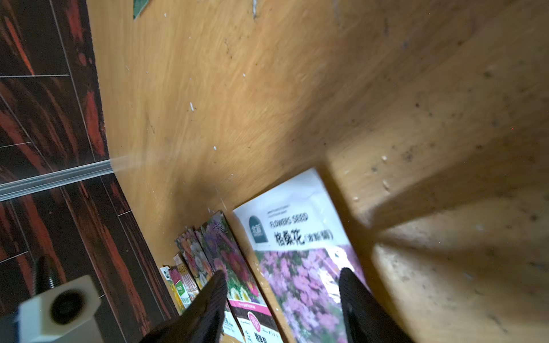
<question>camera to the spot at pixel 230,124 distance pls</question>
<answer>Its depth is about 15.1 cm.</answer>
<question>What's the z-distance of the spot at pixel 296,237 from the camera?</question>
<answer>Approximately 13.3 cm.</answer>
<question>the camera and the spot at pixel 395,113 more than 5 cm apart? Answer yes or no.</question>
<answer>Yes</answer>
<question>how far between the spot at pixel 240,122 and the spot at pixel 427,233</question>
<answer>12.4 cm or so.</answer>
